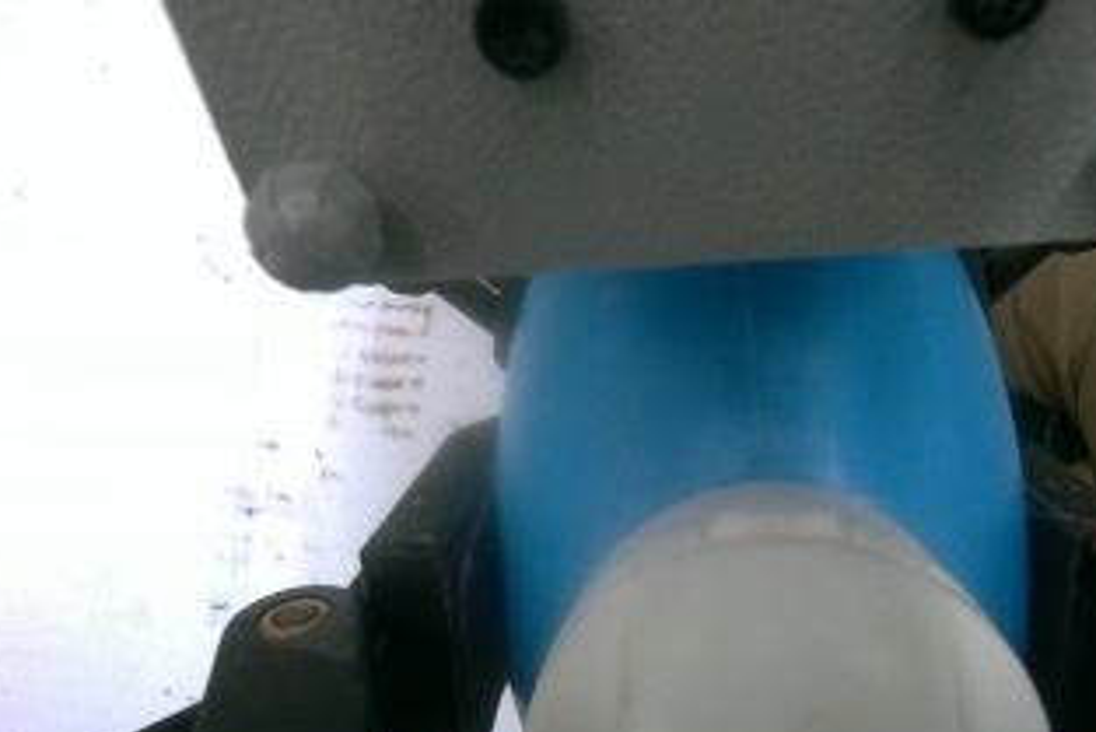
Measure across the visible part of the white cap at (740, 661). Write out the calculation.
Physical span ≈ 3.6 cm
Opposite edges: (547, 661), (1017, 661)
Span in pixels = 1017 - 547 = 470 px
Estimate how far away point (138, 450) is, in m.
0.34
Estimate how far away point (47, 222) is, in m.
0.34
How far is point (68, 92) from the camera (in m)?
0.33
